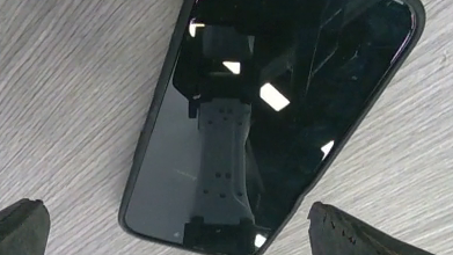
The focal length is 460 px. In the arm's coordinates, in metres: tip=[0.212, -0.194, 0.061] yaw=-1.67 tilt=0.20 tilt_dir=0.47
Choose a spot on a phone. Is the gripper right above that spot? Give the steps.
Phone: pixel (291, 38)
Spot straight below the gripper: (189, 131)
Error right in the picture ≈ 0.034 m
Error up in the picture ≈ 0.043 m
Picture right, in the arm's axes = (cos(yaw), sin(yaw)) = (cos(-1.67), sin(-1.67)) = (-0.099, -0.995)
Picture up, in the arm's axes = (-sin(yaw), cos(yaw)) = (0.995, -0.099)
Move = error right · picture right + error up · picture up = 0.034 · (-0.099, -0.995) + 0.043 · (0.995, -0.099) = (0.039, -0.038) m
New position = tip + move = (0.212, -0.194) + (0.039, -0.038) = (0.251, -0.232) m
Length of the move = √(0.039² + (-0.038)²) = 0.054 m
Lined up (within 0.02 m)? 0.054 ≥ 0.02, so no
